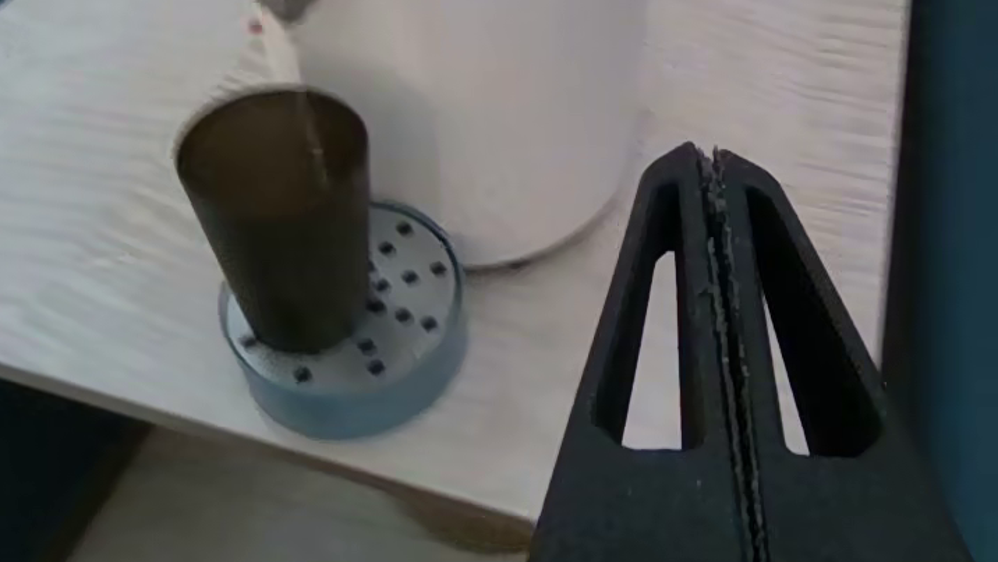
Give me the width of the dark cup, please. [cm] 6.6 centimetres.
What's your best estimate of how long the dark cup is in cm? 12.2 centimetres.
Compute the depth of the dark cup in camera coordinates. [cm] 39.2 centimetres.
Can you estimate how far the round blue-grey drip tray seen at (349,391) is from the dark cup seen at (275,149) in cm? 11.9 centimetres.
